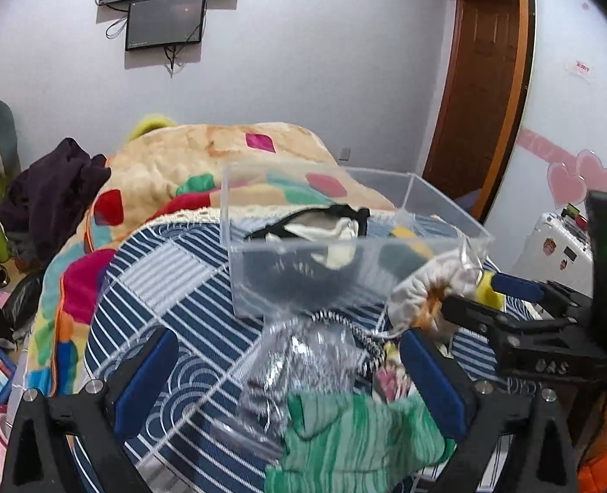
Prompt: Is the navy-and-white patterned cover at (168, 286) or is the point at (302, 24) the farther one from the camera?
Response: point at (302, 24)

Prompt: How far away from the viewer does the point at (470, 127) sit, in centimetres? Leave out the unit.
Response: 163.4

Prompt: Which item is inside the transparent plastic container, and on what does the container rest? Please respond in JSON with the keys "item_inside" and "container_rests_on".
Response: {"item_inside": "black and white fabric item", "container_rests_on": "bed"}

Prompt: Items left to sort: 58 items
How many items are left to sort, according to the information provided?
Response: There are 58 items left to sort.

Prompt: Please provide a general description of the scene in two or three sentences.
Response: The photo shows a bedroom with pale walls, in which a bed is covered with patterned bedding and a multicoloured blanket. Various items lie on the bed, and black gripper jaws with blue pads are visible in the foreground. A dark screen is mounted on the far wall, and a brown door stands towards the right.

Prompt: Depth-wise, the point at (90, 331) or the point at (476, 68): which comes first?
Response: point at (90, 331)

Prompt: Quick check: how far is the navy-and-white patterned cover at (168, 286) from the point at (476, 68), in centimetres? Leave out the unit.
Response: 234.3

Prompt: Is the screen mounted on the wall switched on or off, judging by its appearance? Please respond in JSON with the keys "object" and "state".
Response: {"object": "wall-mounted screen", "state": "appears off"}

